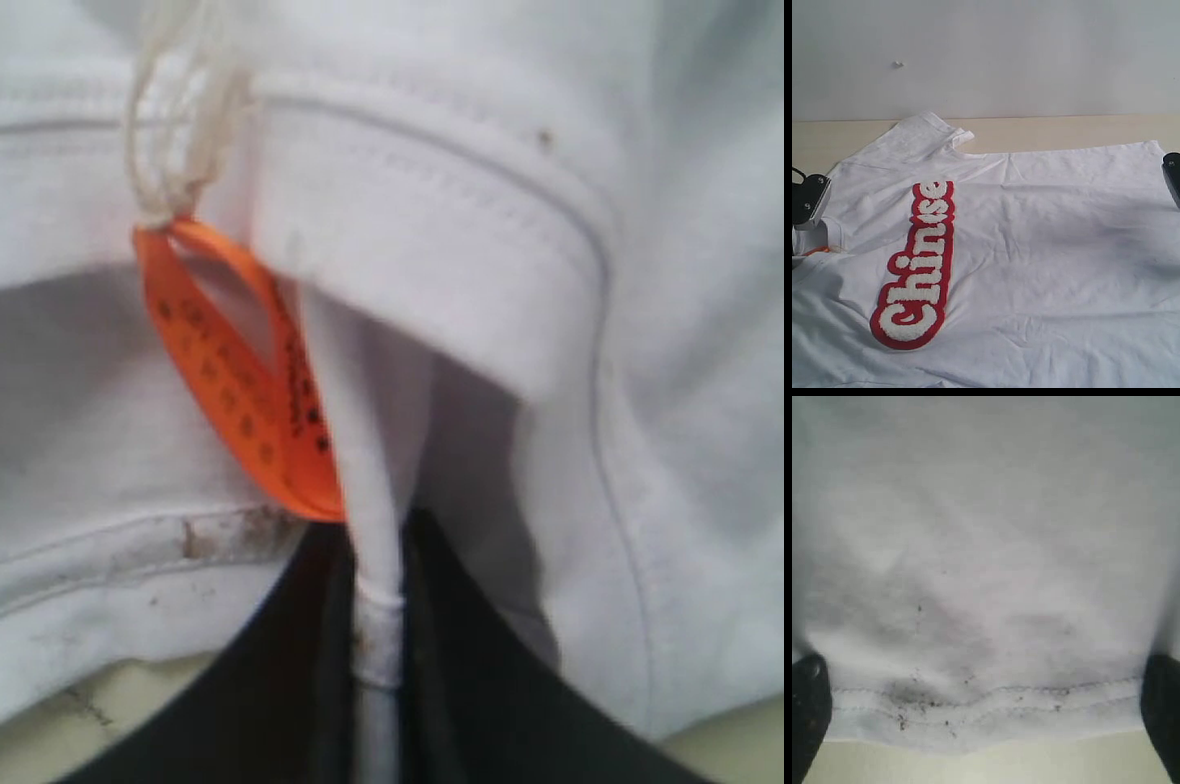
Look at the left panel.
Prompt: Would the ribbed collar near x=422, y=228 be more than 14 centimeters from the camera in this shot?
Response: No.

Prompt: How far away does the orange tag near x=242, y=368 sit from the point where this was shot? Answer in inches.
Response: Around 4.3 inches.

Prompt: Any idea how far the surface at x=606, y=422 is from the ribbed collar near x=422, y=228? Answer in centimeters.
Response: Around 5.2 centimeters.

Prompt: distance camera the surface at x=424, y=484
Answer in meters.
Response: Around 0.122 meters.

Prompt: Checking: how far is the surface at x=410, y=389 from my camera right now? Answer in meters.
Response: Around 0.108 meters.

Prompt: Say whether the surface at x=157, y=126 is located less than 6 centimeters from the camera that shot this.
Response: No.

